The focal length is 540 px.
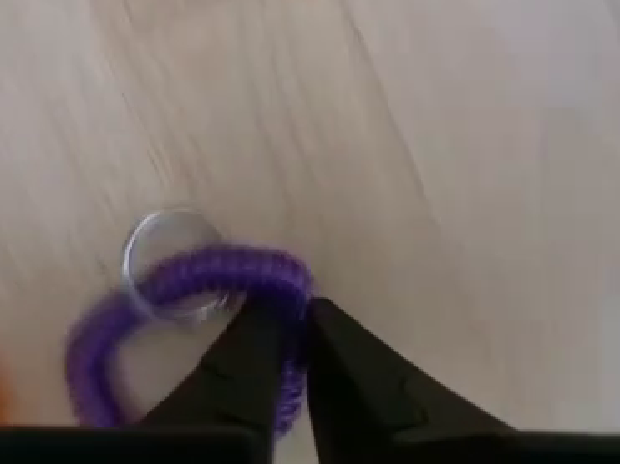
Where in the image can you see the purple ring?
[179,312]

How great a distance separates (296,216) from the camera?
11.5 centimetres

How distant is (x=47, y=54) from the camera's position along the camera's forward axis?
0.108 meters

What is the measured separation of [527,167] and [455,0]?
0.038m

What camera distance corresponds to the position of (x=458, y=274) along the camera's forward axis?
0.120 metres

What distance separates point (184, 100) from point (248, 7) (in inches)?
0.93

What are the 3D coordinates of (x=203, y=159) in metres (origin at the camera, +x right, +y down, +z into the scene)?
(-0.023, -0.015, 0.113)

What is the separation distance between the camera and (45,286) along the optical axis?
11.0 cm

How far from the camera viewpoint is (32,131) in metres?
0.109

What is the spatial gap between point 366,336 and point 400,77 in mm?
57

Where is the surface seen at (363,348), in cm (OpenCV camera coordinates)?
(0.8, 1.8, 8.4)

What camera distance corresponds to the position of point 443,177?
0.118 m

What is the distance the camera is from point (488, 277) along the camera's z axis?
0.120 metres

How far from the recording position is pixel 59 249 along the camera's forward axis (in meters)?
0.110

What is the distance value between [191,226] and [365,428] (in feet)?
0.199
